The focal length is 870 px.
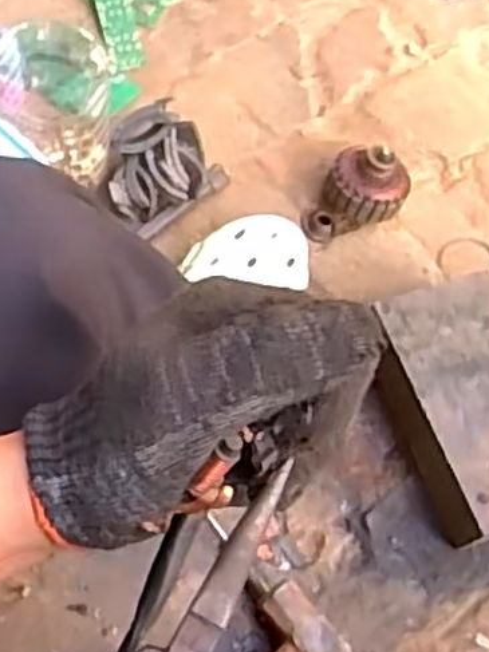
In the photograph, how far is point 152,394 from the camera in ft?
0.803

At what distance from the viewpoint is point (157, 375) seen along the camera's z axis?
0.247m

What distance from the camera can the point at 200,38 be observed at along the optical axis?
3.190 ft

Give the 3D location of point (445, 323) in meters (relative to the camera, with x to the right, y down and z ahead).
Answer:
(0.174, 0.000, 0.792)

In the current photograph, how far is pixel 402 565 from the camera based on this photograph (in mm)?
750

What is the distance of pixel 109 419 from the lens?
0.826ft

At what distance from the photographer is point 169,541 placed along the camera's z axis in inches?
11.56

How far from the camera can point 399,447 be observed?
80.1 cm

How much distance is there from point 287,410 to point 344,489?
0.553 metres

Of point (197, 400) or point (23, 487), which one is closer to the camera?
point (197, 400)

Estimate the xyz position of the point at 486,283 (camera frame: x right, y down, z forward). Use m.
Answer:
(0.213, -0.036, 0.813)

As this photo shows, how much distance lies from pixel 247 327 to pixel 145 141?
63.3 cm

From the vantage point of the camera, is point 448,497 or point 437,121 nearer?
point 448,497

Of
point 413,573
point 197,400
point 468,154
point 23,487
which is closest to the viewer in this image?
point 197,400

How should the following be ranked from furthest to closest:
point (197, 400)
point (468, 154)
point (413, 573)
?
point (468, 154) → point (413, 573) → point (197, 400)

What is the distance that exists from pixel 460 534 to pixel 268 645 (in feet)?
0.614

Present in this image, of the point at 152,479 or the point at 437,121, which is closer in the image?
the point at 152,479

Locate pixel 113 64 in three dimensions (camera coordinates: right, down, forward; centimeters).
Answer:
(-14.1, -27.5, 94.9)

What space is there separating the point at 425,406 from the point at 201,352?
0.541 m

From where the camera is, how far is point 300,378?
0.796ft

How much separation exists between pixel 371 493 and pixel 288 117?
1.322ft

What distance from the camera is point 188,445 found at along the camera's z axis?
0.806 ft

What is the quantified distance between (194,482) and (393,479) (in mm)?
559
